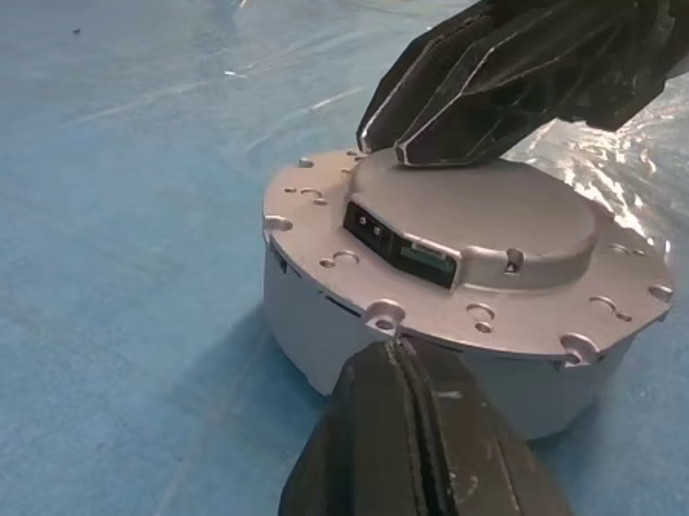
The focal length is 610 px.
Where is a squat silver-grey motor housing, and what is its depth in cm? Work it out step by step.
Location: (489, 261)
Edges: (267, 244), (643, 327)
Apparent span = √((643 − 267)² + (327 − 244)²) = 385 px
Actual span ≈ 7.8 cm
Distance from the camera = focal length × actual span ÷ apparent span = 610 × 7.8 ÷ 385 = 12.4 cm
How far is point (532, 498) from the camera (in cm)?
6.4
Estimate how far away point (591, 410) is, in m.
0.16
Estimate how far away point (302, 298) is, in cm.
12.7
